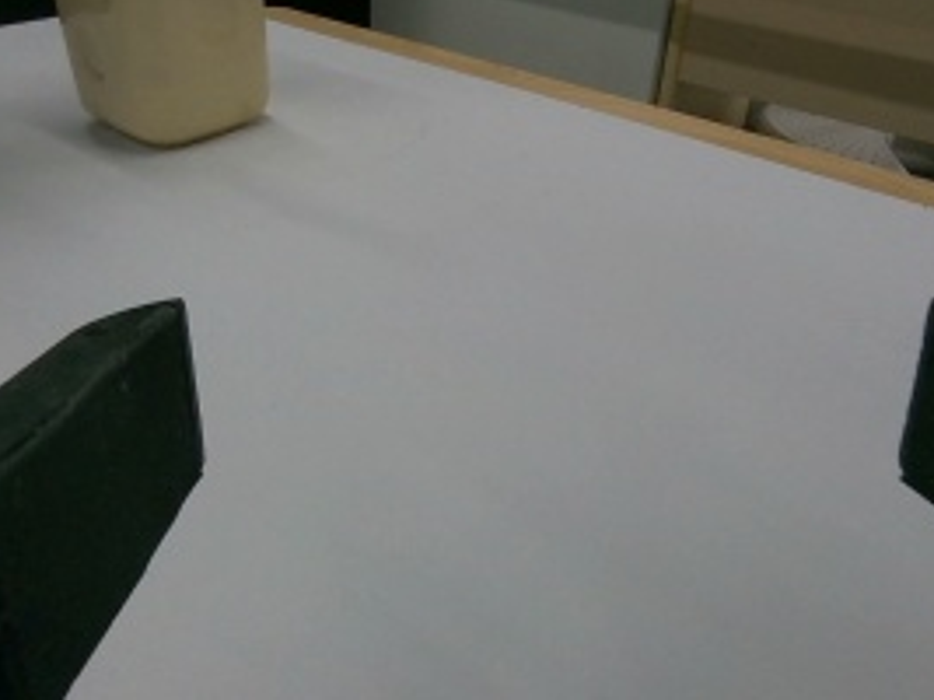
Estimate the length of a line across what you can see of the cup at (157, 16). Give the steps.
Real size ≈ 9.6 cm
Edge pixels: (64, 25), (263, 7)
Size in the image = √((263 - 64)² + (25 - 7)²) = 200 px
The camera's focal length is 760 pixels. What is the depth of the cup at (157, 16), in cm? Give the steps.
Depth = focal length × real size / size in the image = 760 × 9.6 / 200 = 36.5 cm
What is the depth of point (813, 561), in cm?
19.5
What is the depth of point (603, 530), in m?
0.200
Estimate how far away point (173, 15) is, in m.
0.359
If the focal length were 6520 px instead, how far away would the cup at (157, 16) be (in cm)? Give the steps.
Depth = focal length × real size / size in the image = 6520 × 9.6 / 200 = 313.0 cm
